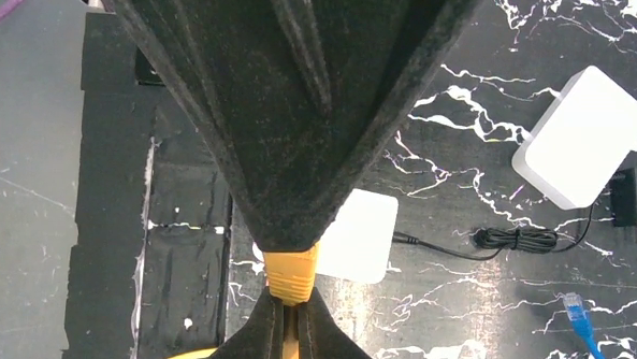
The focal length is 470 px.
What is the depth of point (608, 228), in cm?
40.0
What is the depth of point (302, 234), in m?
0.092
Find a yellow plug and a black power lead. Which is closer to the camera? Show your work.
Yellow plug: at (289, 267), depth ≈ 11.4 cm
Black power lead: at (530, 240), depth ≈ 38.3 cm
Comparison: 11.4 < 38.3
Closer: yellow plug
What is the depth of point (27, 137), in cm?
36.4
